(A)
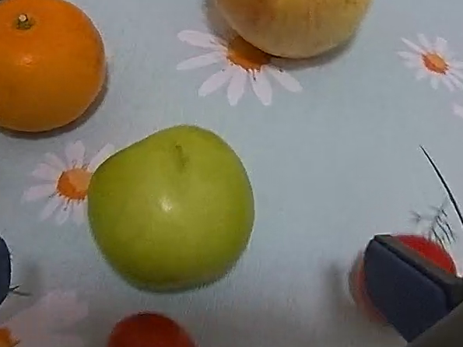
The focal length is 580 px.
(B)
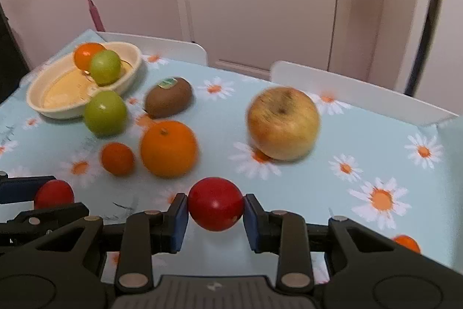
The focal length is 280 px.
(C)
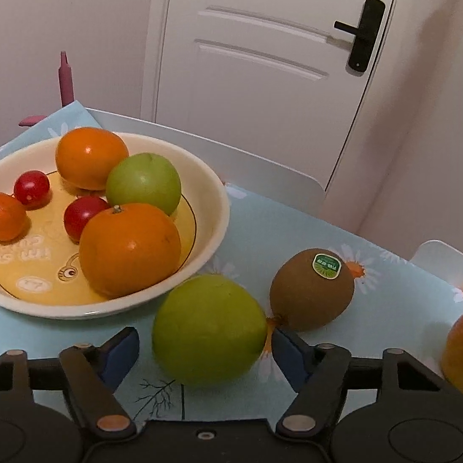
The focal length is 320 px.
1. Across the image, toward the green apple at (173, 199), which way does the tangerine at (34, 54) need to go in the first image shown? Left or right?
right
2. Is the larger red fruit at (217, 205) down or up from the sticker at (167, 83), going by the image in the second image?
down
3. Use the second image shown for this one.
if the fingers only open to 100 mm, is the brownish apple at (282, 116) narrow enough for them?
yep
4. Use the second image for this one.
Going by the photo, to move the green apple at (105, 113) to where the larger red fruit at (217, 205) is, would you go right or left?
right
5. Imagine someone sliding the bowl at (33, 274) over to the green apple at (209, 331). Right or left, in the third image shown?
right
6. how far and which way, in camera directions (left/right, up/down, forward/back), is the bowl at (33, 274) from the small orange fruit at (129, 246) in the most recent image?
left: 73 mm, then down: 16 mm, then forward: 29 mm
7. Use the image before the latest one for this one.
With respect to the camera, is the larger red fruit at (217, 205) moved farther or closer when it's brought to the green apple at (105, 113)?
farther
